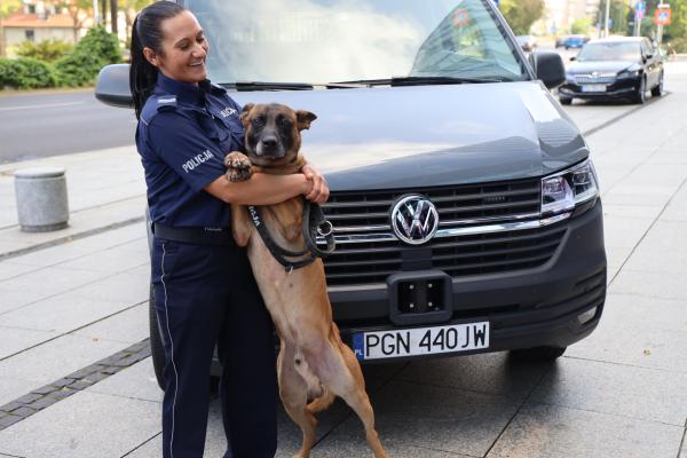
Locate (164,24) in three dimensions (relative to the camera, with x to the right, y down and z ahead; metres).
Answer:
(-0.58, -0.66, 2.87)

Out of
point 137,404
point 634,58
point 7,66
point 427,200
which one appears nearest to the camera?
point 427,200

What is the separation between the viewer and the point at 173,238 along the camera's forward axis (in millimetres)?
2986

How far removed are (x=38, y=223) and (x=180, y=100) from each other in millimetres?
6088

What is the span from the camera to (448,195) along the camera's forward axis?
3.73m

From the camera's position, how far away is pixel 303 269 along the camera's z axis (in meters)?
3.17

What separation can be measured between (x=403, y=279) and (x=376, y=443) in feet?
2.21

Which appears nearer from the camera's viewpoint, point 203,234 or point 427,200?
point 203,234

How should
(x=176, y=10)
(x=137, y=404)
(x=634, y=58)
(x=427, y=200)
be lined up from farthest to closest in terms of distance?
(x=634, y=58)
(x=137, y=404)
(x=427, y=200)
(x=176, y=10)

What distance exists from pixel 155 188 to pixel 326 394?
104cm

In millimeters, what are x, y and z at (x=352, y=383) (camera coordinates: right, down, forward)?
(32, 577, 3303)

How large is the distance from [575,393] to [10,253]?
5.25 meters

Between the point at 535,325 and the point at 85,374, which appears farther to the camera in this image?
the point at 85,374

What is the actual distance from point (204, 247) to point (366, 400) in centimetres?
89

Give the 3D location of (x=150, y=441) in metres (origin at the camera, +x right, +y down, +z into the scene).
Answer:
(-0.87, 0.96, 3.97)

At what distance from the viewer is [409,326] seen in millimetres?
3678

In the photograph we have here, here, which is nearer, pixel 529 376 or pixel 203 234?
pixel 203 234

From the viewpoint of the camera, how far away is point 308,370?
3357 millimetres

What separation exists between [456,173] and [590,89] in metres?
18.8

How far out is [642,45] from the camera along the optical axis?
23.0 metres

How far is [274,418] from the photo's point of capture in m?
3.41

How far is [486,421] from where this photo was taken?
4113 millimetres

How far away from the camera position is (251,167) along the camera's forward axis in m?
2.88
